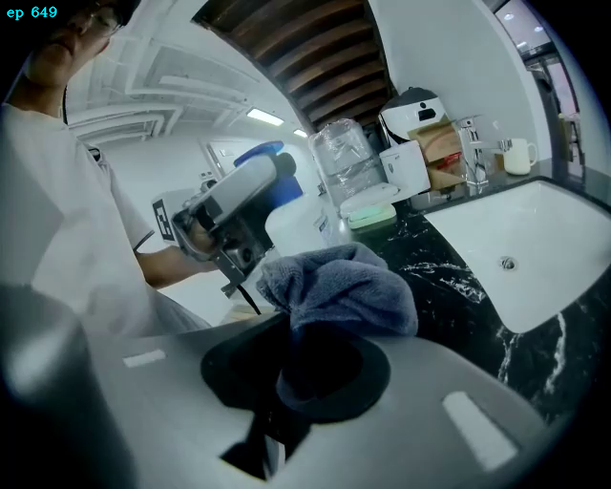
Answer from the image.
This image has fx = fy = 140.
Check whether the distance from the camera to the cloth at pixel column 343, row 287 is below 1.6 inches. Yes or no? No.
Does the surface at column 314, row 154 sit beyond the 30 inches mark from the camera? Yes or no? Yes.
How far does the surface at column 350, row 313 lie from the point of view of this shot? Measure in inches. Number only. 3.4
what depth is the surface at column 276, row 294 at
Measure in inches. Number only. 3.9
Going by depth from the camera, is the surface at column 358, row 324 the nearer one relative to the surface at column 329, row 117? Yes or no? Yes.
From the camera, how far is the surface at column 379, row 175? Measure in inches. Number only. 44.7
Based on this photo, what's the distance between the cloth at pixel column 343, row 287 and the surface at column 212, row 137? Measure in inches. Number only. 112.1
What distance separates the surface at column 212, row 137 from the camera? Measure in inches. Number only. 71.5
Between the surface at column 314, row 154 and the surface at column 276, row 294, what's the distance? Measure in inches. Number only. 57.9
